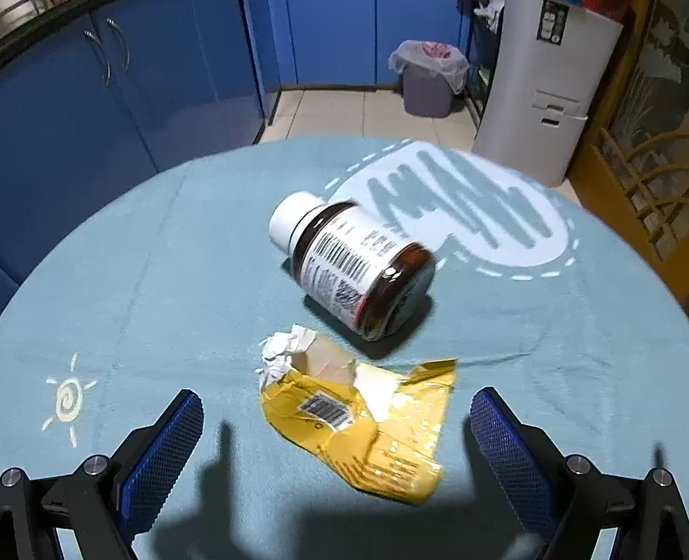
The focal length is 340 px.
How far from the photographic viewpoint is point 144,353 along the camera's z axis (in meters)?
0.146

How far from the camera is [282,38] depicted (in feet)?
4.130

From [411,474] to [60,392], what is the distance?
0.181m

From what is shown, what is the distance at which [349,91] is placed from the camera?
1.481m

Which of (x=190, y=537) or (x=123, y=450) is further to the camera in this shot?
(x=190, y=537)

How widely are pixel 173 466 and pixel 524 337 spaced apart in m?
0.154

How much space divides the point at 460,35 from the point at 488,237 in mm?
1501

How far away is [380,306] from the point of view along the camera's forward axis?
11.7cm

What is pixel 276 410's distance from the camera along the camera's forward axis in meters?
0.114

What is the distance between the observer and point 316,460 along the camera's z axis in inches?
4.73

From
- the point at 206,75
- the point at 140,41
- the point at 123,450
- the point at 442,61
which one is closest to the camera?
the point at 123,450

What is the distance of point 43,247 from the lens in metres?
0.335

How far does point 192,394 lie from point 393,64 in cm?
148.9

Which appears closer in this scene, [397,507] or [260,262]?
[397,507]

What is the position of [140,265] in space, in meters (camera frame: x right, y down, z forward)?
(-0.119, -0.010, 0.176)

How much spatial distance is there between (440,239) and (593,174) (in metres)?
1.178

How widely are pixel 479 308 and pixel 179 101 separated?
797 mm

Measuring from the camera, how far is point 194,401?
10.3 centimetres

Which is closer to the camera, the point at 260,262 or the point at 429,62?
the point at 260,262

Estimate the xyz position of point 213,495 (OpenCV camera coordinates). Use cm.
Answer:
(-5.2, 8.5, 11.1)

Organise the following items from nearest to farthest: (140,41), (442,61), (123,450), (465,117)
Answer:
(123,450) < (140,41) < (442,61) < (465,117)

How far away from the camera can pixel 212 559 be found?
0.095 metres

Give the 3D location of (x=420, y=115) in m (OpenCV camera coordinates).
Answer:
(0.327, -0.708, 1.339)
